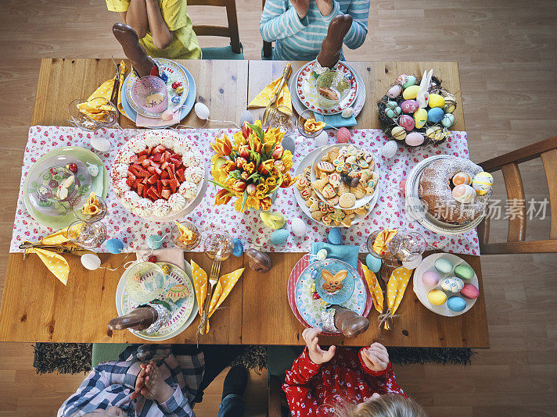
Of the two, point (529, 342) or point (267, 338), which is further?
point (529, 342)

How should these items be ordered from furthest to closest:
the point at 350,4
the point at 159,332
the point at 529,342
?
the point at 529,342, the point at 350,4, the point at 159,332

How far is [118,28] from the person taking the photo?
46.0 inches

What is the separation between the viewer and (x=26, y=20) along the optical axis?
8.65 feet

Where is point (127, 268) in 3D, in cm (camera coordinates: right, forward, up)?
(-57, 135, -22)

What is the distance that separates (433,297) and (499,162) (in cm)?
65

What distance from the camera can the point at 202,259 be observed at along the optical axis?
4.49 feet

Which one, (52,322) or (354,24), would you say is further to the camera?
(354,24)

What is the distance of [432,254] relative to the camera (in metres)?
1.38

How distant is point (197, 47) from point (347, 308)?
4.57 feet

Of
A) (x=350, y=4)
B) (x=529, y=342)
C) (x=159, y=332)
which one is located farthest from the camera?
(x=529, y=342)

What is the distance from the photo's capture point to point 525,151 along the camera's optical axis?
1.41 meters

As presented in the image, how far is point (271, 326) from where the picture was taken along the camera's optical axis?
133cm

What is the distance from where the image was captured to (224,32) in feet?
6.27

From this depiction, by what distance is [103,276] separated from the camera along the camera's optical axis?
1346mm

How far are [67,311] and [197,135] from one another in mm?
814

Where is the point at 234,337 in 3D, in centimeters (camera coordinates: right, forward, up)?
(-16, 132, -47)

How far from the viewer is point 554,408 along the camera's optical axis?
2.28 metres

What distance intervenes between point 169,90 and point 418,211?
1071mm

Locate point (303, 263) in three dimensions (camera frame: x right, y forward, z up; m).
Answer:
(0.09, 1.36, -0.20)

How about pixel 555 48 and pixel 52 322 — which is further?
pixel 555 48

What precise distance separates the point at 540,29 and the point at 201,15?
2.48 meters

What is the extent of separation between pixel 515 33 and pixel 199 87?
2.51 metres
